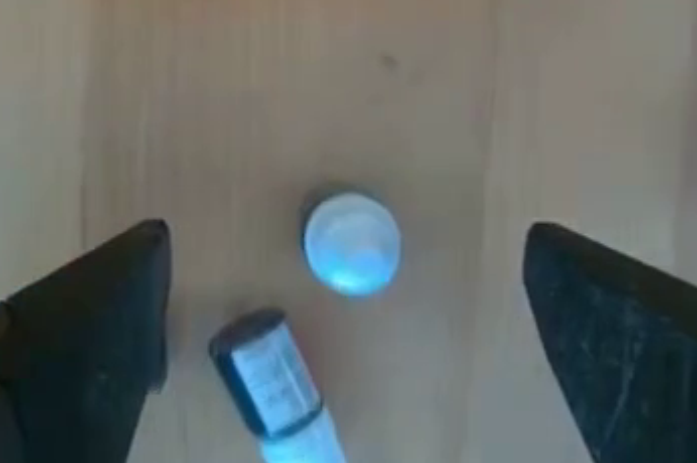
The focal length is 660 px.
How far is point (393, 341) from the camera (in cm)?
15.5
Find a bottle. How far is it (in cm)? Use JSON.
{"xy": [254, 351], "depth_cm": 13.7}
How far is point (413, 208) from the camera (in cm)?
15.4
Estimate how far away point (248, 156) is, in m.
0.152
